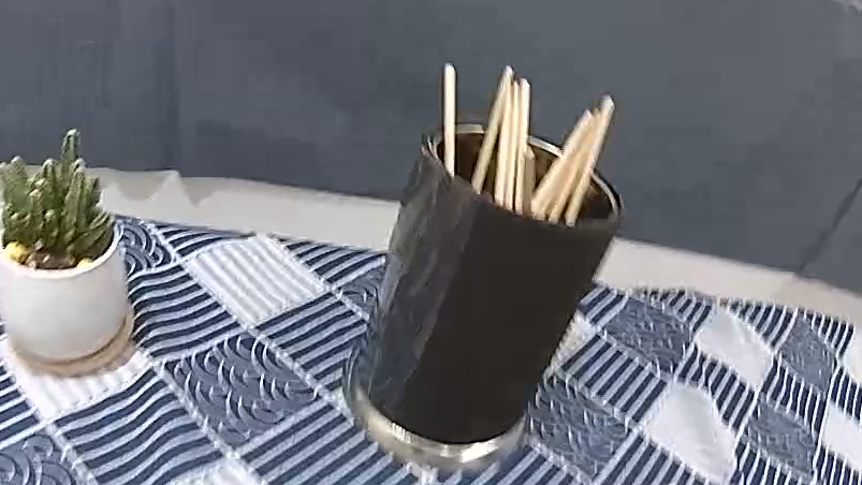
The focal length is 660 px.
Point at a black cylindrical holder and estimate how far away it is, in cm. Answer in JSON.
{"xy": [484, 285], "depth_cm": 30.1}
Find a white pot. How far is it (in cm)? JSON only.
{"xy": [60, 314], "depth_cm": 32.6}
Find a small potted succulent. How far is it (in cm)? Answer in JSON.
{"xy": [60, 262], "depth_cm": 32.7}
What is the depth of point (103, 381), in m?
0.36
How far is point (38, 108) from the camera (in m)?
0.48
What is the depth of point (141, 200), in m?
0.55
